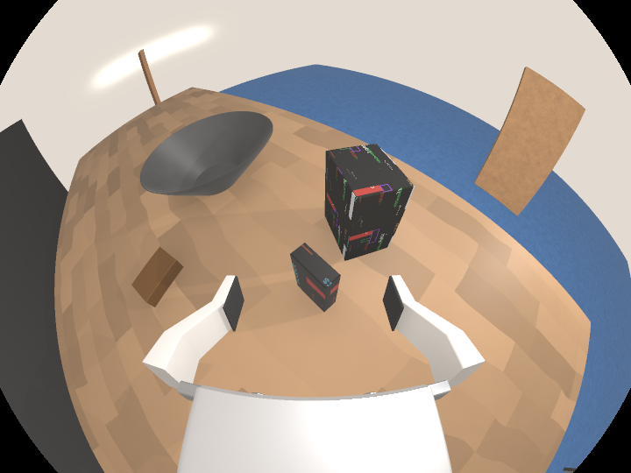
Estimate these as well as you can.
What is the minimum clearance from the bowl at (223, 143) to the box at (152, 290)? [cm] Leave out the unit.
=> 6
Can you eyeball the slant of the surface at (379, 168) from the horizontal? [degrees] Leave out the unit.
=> 0
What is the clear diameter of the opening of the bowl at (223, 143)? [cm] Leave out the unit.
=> 19
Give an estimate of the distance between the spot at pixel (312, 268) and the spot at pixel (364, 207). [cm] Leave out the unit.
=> 6
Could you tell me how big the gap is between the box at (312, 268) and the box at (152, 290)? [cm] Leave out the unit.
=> 13
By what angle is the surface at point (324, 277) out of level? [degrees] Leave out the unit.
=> 0
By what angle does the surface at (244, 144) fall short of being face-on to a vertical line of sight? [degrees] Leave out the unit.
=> 46
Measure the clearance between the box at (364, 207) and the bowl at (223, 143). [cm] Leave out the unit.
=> 8
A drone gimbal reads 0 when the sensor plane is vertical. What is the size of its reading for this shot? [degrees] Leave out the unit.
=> 55
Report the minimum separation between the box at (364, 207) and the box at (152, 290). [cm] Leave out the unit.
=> 17
